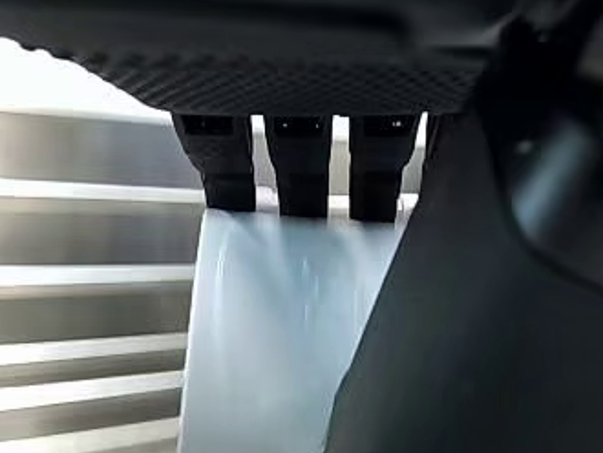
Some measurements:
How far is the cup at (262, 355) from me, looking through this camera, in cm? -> From the look of it, the cup at (262, 355) is 11.3 centimetres from the camera.
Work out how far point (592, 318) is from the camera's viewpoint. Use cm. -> Along the camera's viewing axis, point (592, 318) is 4.2 centimetres out.
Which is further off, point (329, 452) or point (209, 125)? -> Comparing how far point (329, 452) and point (209, 125) are from the camera, the farther is point (209, 125).
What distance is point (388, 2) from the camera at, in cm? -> Relative to the camera, point (388, 2) sits at a depth of 4.8 centimetres.
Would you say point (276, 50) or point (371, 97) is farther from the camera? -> Out of point (276, 50) and point (371, 97), the one further from the camera is point (371, 97).
